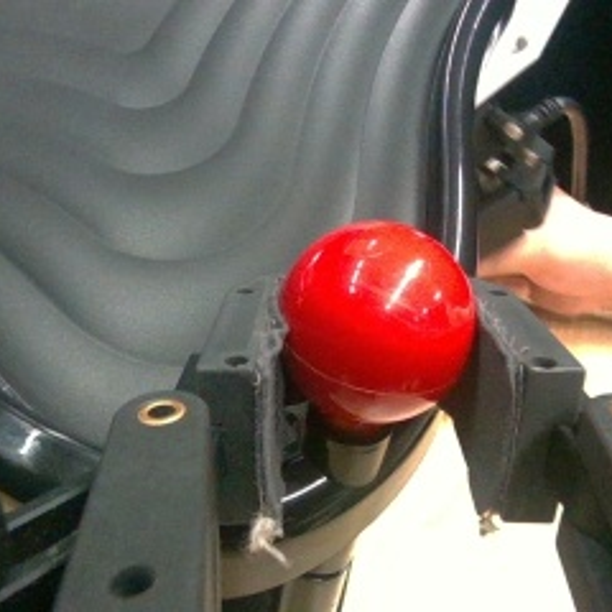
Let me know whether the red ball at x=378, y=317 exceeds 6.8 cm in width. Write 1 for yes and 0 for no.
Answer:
0
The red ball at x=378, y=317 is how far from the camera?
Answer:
I'd estimate 0.083 m.
